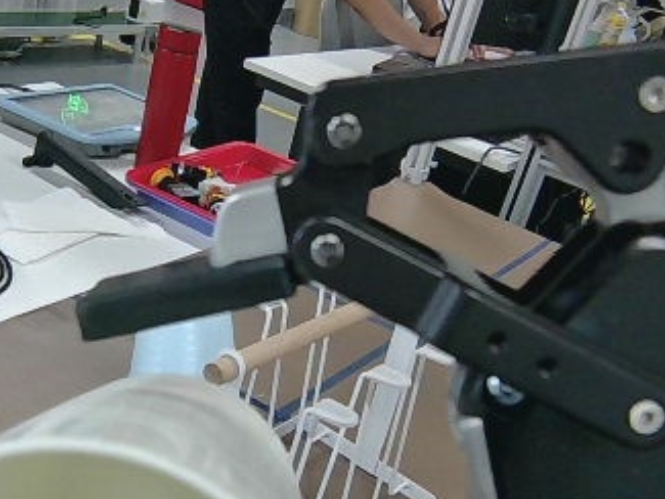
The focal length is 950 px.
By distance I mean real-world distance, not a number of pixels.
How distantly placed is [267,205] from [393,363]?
0.56 meters

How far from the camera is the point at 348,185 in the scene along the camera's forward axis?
0.16 metres

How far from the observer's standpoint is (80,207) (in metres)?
1.23

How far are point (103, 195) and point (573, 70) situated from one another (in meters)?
1.17

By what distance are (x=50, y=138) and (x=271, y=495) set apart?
1255 mm

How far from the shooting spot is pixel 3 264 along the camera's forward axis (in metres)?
1.04

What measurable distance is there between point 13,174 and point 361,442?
0.75 meters

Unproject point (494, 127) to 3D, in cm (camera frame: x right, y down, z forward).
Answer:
(2.6, -1.9, 15.5)

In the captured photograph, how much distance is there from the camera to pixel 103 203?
126.7cm

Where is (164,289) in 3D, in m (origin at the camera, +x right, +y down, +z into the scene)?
(-0.028, 0.007, 0.155)

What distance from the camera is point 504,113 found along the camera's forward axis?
155 millimetres

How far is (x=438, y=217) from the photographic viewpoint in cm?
134.6

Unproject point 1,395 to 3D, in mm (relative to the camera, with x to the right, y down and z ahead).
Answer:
(-254, 112, 708)

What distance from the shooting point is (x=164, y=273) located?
0.521 feet

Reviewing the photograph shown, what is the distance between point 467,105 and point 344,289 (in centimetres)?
3.5

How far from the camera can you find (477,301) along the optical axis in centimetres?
15.3

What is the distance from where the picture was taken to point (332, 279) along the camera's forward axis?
15.5cm

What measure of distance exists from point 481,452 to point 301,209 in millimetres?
52
